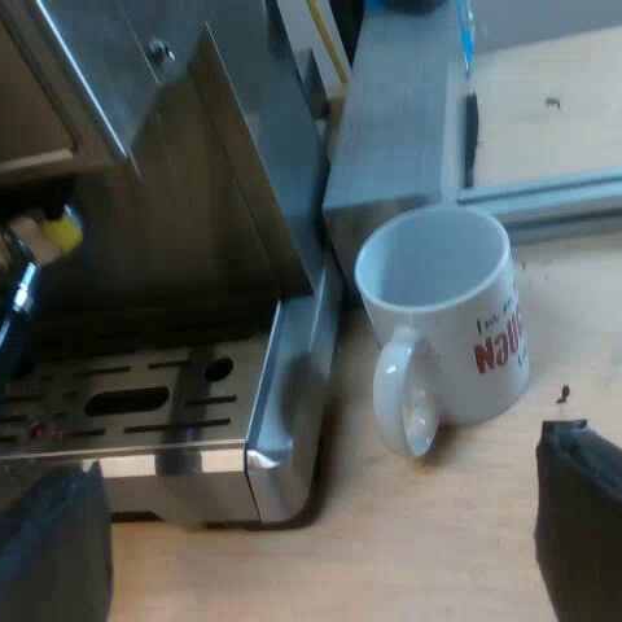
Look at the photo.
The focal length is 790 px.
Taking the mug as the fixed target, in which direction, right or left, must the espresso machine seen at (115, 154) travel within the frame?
right
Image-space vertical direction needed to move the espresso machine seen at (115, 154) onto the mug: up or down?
down
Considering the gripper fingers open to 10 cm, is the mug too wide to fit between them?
No
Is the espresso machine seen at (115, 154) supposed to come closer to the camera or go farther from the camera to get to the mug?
farther
